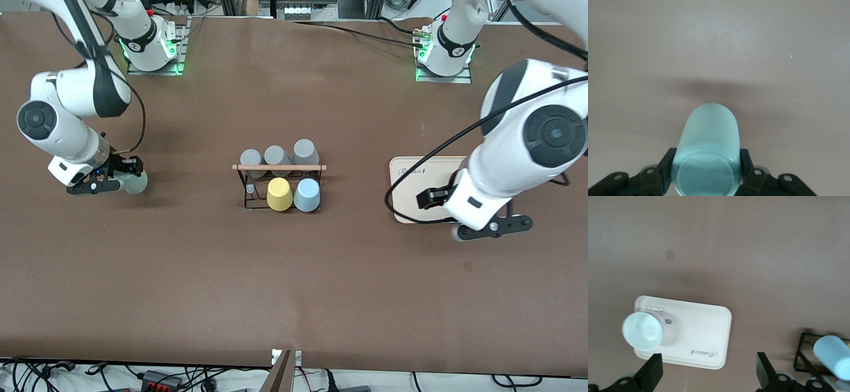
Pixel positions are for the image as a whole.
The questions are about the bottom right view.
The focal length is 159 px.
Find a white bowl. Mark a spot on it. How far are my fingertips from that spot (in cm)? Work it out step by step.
Where the fingertips would meet: at (710, 355), depth: about 16.4 cm
White bowl: at (643, 331), depth: about 50.8 cm
Ahead = object depth - fingertip depth = 50.8 - 16.4 = 34.4 cm
Right of the fingertips: about -23.8 cm
Down from the fingertips: about 5.3 cm
Distance = sqrt(ahead^2 + right^2 + down^2) = sqrt(34.4^2 + (-23.8)^2 + 5.3^2) = 42.2 cm
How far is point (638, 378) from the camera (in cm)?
11.3
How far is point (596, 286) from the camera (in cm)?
50.6
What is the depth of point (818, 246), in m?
0.442
